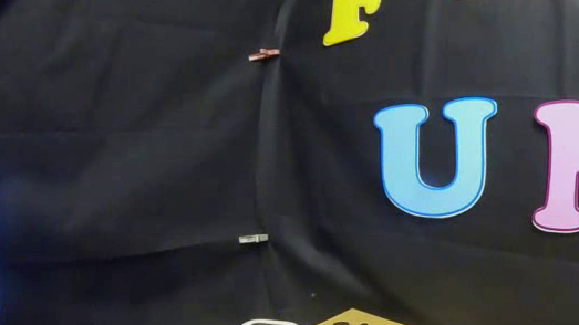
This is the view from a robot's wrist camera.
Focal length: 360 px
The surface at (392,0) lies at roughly 37.3 in from the camera.
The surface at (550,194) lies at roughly 22.3 in from the camera.
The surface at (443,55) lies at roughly 31.2 in from the camera.
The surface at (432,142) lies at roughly 31.7 in from the camera.
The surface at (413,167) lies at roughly 33.3 in from the camera.
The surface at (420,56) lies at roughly 33.5 in from the camera.
